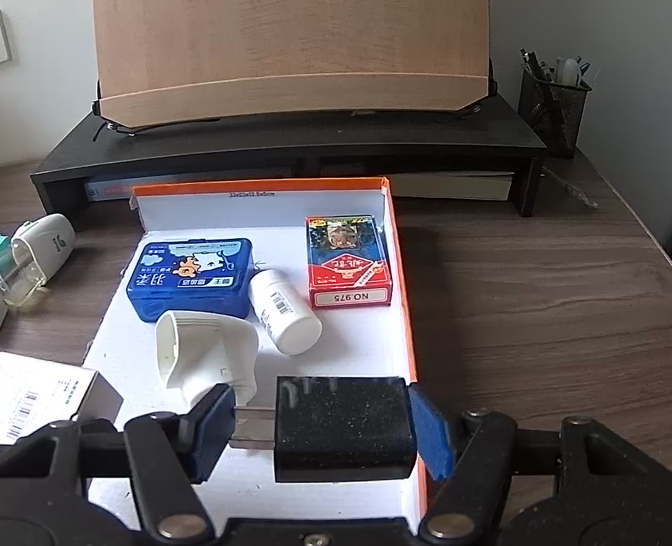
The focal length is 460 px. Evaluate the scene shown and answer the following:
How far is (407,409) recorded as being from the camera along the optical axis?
13.0 centimetres

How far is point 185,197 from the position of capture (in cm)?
39.1

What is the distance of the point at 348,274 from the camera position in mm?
330

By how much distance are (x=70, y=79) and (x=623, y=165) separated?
0.832 metres

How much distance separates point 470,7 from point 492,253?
0.235 meters

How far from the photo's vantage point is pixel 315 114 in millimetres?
420

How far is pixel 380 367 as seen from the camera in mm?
293

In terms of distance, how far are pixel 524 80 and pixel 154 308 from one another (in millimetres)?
490

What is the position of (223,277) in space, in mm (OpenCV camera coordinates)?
(-78, 3, 312)

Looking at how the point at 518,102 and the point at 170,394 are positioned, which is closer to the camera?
the point at 170,394

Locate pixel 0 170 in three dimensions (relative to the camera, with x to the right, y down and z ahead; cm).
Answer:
(-52.7, -16.6, 57.1)

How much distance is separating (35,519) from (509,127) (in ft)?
1.454

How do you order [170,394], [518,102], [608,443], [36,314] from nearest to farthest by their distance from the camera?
1. [608,443]
2. [170,394]
3. [36,314]
4. [518,102]

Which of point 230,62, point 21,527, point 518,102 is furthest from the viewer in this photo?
point 518,102

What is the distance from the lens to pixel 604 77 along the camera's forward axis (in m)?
0.527

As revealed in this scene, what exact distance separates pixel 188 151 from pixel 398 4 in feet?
0.775

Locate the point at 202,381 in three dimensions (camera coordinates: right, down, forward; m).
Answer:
(-0.072, 0.059, 0.239)

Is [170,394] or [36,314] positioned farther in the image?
[36,314]

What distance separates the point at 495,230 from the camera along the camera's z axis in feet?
1.331

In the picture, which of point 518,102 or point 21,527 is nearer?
point 21,527

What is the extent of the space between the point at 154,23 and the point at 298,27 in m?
0.142

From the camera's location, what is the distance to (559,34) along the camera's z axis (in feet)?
1.618

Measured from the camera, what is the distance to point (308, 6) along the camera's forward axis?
1.226ft
